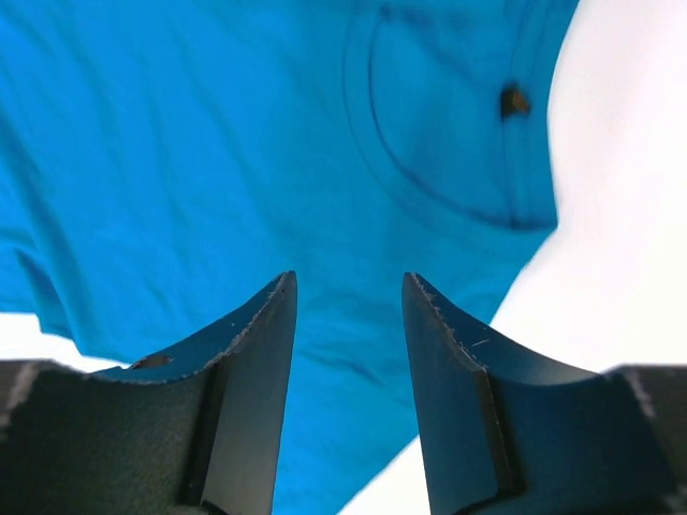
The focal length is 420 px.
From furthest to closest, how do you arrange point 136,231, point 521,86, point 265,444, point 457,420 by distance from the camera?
1. point 136,231
2. point 521,86
3. point 265,444
4. point 457,420

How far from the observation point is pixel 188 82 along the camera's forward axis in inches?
10.56

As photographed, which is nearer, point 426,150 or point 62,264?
point 426,150

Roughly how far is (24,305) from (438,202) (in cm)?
34.2

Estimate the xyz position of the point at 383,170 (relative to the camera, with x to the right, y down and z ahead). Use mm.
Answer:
(21, -55, 255)

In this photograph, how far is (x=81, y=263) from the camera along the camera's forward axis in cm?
32.4

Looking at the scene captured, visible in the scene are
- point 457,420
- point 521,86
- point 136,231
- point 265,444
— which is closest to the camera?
point 457,420

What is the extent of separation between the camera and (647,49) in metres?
0.219

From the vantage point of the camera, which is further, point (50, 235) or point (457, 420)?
point (50, 235)

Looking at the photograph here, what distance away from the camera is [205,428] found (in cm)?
7.5

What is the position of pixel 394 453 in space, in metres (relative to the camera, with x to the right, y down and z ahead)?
(0.033, 0.138, 0.298)

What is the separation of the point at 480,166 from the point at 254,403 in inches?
7.67

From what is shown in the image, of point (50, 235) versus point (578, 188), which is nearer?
point (578, 188)

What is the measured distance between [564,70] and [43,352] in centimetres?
43.1

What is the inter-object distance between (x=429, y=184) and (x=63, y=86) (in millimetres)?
260

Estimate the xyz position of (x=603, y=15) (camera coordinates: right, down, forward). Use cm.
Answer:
(13.6, -13.0, 22.1)

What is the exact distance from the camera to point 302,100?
25.4cm

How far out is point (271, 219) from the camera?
0.277m

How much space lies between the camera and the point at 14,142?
30.7 cm

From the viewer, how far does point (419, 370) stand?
120mm

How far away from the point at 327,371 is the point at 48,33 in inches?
11.71

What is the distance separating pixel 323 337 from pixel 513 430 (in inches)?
9.19

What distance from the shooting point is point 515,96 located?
9.11 inches
